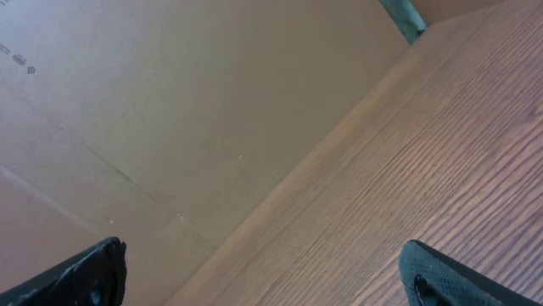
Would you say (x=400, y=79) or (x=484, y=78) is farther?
(x=400, y=79)

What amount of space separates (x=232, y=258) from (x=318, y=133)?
0.331 meters

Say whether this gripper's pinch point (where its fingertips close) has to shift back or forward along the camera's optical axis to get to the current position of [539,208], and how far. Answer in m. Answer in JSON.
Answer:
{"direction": "forward", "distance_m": 0.124}

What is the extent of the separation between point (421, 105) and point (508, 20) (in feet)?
0.592

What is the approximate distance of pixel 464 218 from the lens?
258 mm

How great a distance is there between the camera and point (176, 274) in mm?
647

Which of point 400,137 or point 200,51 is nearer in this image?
point 400,137

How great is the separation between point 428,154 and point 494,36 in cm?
23.9

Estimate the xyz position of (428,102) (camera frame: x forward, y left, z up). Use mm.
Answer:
(429, -249, 77)

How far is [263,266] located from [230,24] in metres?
0.466

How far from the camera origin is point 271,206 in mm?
587

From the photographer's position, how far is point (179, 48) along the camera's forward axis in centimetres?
55.1

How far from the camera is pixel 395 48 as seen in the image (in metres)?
0.635

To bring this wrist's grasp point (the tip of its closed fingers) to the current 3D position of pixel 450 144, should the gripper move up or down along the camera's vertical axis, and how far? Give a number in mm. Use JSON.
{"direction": "up", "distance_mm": 43}

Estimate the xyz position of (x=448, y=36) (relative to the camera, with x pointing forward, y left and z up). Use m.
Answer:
(0.531, -0.349, 0.225)

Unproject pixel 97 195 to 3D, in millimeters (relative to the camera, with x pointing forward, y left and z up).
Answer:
(579, 362, -93)

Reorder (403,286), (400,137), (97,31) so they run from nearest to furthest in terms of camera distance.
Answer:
(403,286) → (400,137) → (97,31)

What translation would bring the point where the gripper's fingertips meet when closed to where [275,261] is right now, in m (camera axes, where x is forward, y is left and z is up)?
(0.342, -0.010, -0.139)

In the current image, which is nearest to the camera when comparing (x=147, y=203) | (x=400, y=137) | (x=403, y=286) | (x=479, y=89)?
(x=403, y=286)

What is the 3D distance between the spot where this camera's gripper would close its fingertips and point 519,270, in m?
0.219

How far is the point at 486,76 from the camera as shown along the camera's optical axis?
369mm

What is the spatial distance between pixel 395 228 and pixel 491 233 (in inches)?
3.61

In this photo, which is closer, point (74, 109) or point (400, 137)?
point (400, 137)

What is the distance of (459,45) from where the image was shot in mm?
475

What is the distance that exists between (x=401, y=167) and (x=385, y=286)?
16.3cm

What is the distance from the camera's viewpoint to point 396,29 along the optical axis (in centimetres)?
62.4

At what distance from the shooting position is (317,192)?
19.16 inches
